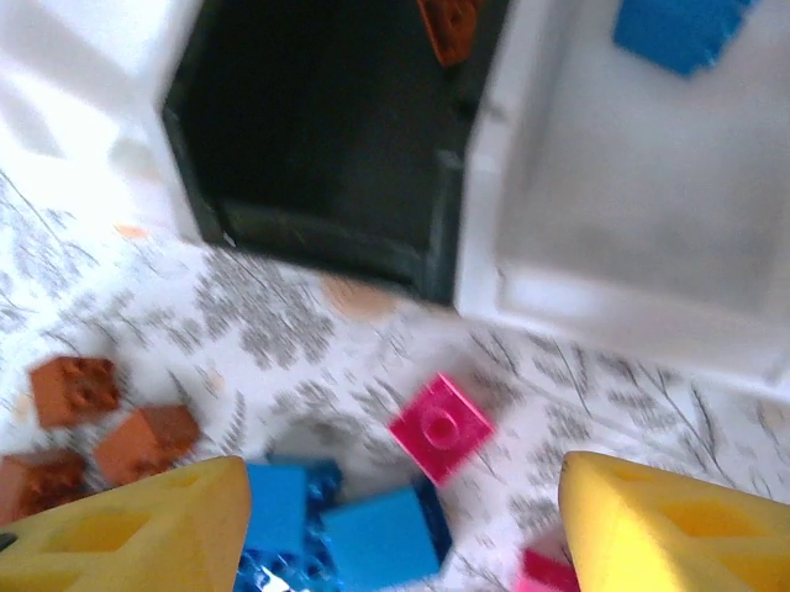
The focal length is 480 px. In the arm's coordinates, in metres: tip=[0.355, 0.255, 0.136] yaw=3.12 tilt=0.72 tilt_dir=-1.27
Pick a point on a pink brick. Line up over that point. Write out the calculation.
Pink brick: pixel (441, 426)
Spot straight below the gripper: (470, 445)
Gap right in the picture ≈ -0.010 m
Gap up in the picture ≈ 0.007 m
Picture right, in the arm's axes = (cos(yaw), sin(yaw)) = (cos(3.12), sin(3.12)) = (-1.000, 0.022)
Picture up, in the arm's axes = (-sin(yaw), cos(yaw)) = (-0.022, -1.000)
Move = gap right × picture right + gap up × picture up = -0.010 × (-1.000, 0.022) + 0.007 × (-0.022, -1.000) = (0.010, -0.007) m
Goal = tip + move = (0.355, 0.255) + (0.010, -0.007) = (0.365, 0.248) m
Distance to move = √(0.010² + (-0.007)²) = 0.012 m
Lined up to begin with (within 0.02 m)? 0.012 < 0.02, so yes
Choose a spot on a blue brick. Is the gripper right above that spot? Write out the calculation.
Blue brick: pixel (677, 25)
Spot straight below the gripper: (470, 445)
Gap right in the picture ≈ 0.092 m
Gap up in the picture ≈ 0.156 m
Picture right, in the arm's axes = (cos(yaw), sin(yaw)) = (cos(3.12), sin(3.12)) = (-1.000, 0.022)
Picture up, in the arm's axes = (-sin(yaw), cos(yaw)) = (-0.022, -1.000)
Move = gap right × picture right + gap up × picture up = 0.092 × (-1.000, 0.022) + 0.156 × (-0.022, -1.000) = (-0.095, -0.154) m
Goal = tip + move = (0.355, 0.255) + (-0.095, -0.154) = (0.260, 0.101) m
Distance to move = √((-0.095)² + (-0.154)²) = 0.181 m
Lined up (within 0.02 m)? 0.181 ≥ 0.02, so no
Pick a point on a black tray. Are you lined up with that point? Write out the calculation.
Black tray: pixel (333, 123)
Spot straight below the gripper: (470, 445)
Gap right in the picture ≈ -0.061 m
Gap up in the picture ≈ 0.157 m
Picture right, in the arm's axes = (cos(yaw), sin(yaw)) = (cos(3.12), sin(3.12)) = (-1.000, 0.022)
Picture up, in the arm's axes = (-sin(yaw), cos(yaw)) = (-0.022, -1.000)
Move = gap right × picture right + gap up × picture up = -0.061 × (-1.000, 0.022) + 0.157 × (-0.022, -1.000) = (0.058, -0.158) m
Goal = tip + move = (0.355, 0.255) + (0.058, -0.158) = (0.413, 0.097) m
Distance to move = √(0.058² + (-0.158)²) = 0.168 m
Lined up (within 0.02 m)? 0.168 ≥ 0.02, so no
